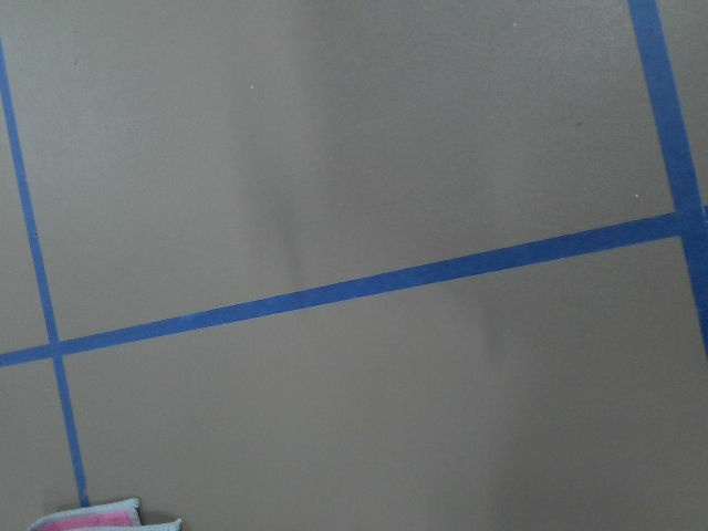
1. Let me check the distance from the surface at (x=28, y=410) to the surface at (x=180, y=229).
About 7.8 in
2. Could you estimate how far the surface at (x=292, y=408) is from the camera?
About 11.5 in
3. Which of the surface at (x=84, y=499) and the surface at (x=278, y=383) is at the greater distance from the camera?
The surface at (x=84, y=499)
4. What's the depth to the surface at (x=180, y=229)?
About 12.5 in
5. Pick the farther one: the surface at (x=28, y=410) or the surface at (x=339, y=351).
The surface at (x=28, y=410)
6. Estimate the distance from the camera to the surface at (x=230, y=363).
About 12.1 in
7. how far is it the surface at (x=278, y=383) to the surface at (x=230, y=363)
About 1.3 in
